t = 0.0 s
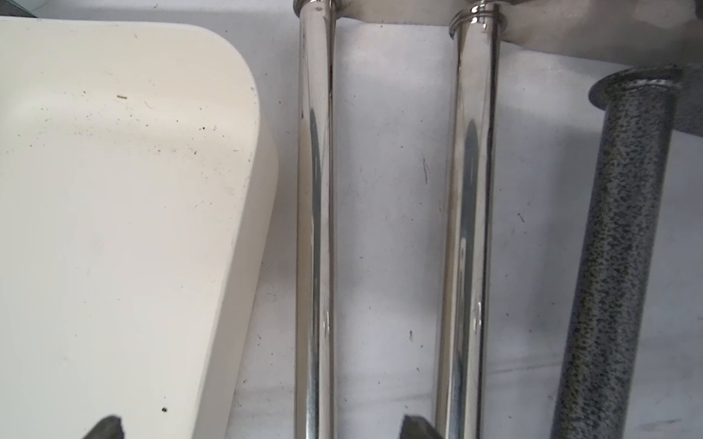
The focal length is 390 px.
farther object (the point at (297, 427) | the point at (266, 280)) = The point at (266, 280).
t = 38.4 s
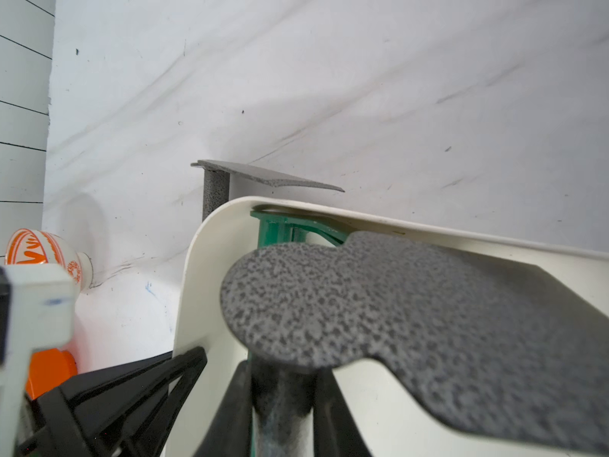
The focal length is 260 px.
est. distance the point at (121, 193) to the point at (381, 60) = 313 mm.
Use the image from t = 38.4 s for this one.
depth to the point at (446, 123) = 183 mm.
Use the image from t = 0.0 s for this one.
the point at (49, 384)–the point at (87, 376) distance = 29 mm.
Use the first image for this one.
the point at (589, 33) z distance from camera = 228 mm.
